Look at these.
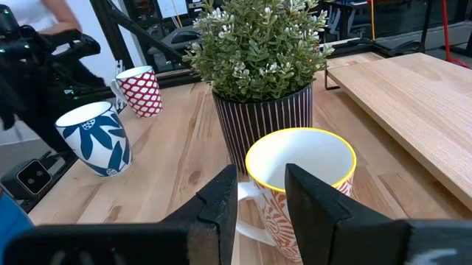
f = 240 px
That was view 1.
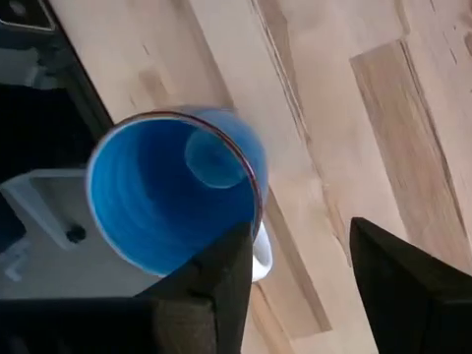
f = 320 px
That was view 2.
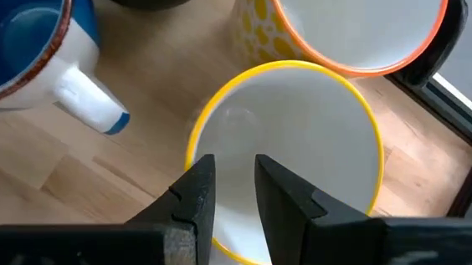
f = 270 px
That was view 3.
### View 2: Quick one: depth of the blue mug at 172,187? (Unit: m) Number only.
0.228

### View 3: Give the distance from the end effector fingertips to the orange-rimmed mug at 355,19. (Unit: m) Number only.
0.100

